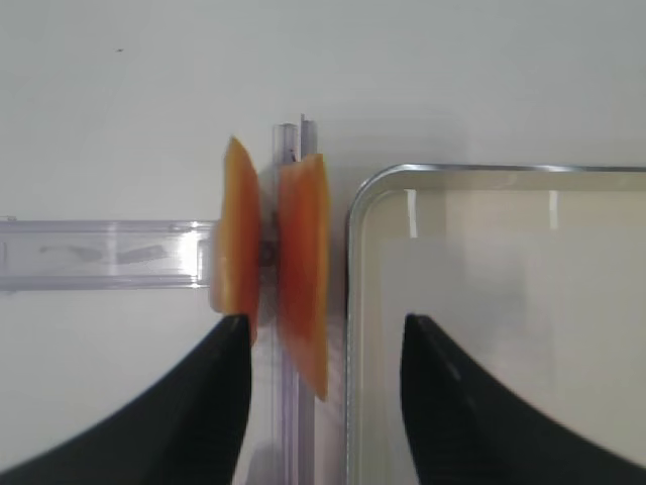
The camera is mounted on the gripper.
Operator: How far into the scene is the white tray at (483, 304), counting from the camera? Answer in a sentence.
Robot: The white tray at (483, 304) is at a depth of 26.2 cm.
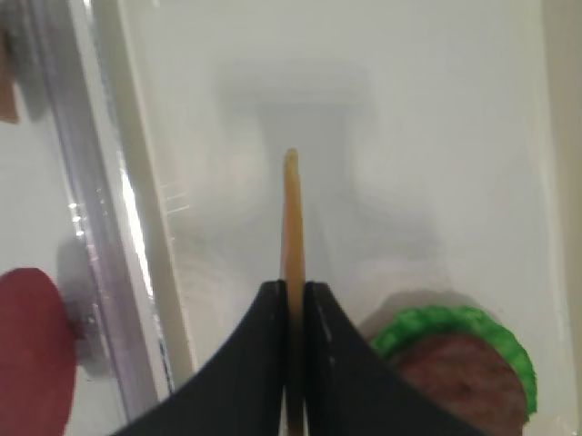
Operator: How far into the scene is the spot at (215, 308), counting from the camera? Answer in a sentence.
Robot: The spot at (215, 308) is at a depth of 24.5 cm.
